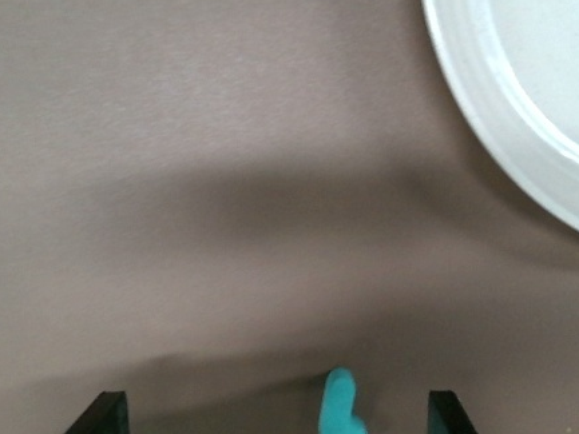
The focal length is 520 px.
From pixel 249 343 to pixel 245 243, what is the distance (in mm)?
36

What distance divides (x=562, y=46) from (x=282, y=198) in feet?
0.356

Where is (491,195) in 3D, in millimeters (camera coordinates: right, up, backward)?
(71, 8, -179)

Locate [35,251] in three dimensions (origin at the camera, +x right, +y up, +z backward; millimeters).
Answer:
(-84, -12, -176)

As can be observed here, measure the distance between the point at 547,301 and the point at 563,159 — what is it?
0.052 metres

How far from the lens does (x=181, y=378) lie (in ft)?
0.601

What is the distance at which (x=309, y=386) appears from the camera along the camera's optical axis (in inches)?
7.31

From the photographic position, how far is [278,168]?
0.576ft

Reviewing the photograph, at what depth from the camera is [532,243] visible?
0.598ft

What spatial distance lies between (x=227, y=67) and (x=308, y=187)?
0.157ft

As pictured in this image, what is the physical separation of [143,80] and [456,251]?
12.1cm

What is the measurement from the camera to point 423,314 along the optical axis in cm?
18.4

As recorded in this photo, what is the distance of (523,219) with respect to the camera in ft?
0.594

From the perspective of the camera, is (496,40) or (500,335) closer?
(496,40)

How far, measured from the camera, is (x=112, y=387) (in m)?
0.183

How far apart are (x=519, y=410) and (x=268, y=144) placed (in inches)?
5.31

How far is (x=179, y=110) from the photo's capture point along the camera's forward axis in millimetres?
172

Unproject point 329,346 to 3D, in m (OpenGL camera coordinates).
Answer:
(0.014, -0.046, -0.184)

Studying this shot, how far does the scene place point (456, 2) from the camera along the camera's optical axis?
155 mm
